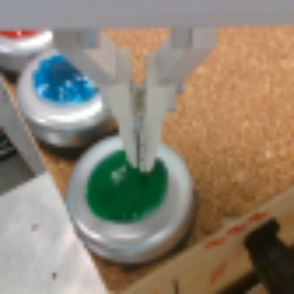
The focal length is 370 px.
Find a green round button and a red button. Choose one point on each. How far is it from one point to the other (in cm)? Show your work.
Green round button: at (131, 190), depth: about 18.2 cm
Red button: at (22, 40), depth: about 25.4 cm
Gap in the image plane: about 12.3 cm
Depth gap = 25.4 - 18.2 = 7.2 cm
Total distance = sqrt(gap in the image plane^2 + depth gap^2) = sqrt(12.3^2 + 7.2^2) = 14.3 cm
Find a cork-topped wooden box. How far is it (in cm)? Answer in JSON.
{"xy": [229, 106], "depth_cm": 25.5}
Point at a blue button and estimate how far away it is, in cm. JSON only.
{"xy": [61, 85], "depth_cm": 22.0}
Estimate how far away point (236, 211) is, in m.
0.216
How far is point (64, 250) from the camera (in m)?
0.657
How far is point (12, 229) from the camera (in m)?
0.689
